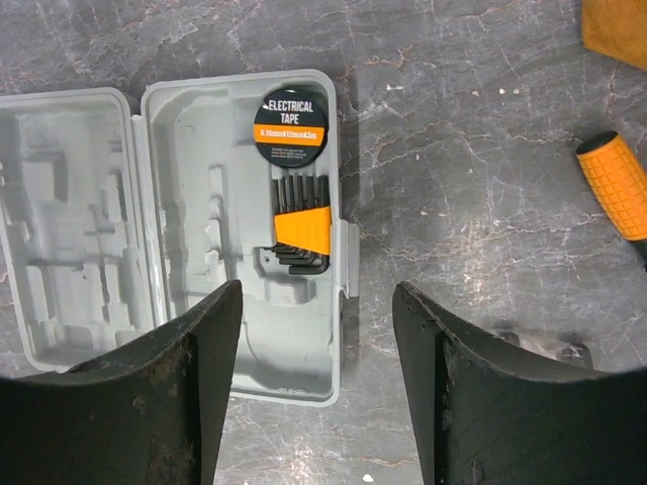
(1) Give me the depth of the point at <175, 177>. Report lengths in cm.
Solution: 26.6
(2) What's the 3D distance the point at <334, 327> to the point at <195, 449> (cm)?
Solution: 15.3
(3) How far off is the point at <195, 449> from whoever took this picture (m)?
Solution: 0.093
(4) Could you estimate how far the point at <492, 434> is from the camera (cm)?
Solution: 6.6
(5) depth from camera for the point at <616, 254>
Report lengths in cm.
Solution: 21.6
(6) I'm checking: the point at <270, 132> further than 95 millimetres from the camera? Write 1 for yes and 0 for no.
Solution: 1
